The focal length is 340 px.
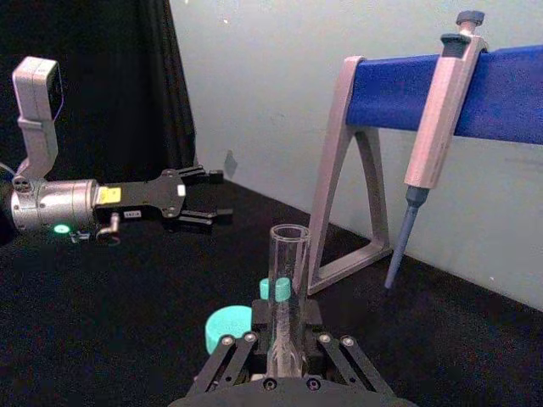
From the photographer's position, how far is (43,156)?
1.025ft

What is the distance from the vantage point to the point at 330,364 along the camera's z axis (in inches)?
4.99

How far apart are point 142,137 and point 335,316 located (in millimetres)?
796

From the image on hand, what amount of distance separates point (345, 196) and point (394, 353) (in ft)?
0.975

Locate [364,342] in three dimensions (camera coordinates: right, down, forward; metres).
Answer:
(0.096, 0.142, 0.338)

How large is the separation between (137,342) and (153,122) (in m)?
0.754

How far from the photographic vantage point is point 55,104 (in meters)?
0.294

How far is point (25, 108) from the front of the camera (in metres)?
0.273

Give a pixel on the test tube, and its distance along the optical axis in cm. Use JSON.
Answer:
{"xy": [287, 298], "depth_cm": 13.9}

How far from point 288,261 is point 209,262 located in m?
0.383

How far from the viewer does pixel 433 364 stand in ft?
1.012

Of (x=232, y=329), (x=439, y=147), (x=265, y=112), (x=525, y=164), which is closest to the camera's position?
(x=232, y=329)

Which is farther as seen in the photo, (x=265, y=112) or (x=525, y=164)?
(x=265, y=112)

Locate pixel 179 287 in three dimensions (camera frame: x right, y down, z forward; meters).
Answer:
(-0.120, 0.111, 0.444)

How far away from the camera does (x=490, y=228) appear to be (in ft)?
1.289

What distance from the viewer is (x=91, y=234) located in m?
0.395

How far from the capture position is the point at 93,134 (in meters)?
0.873

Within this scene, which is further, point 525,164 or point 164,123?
point 164,123
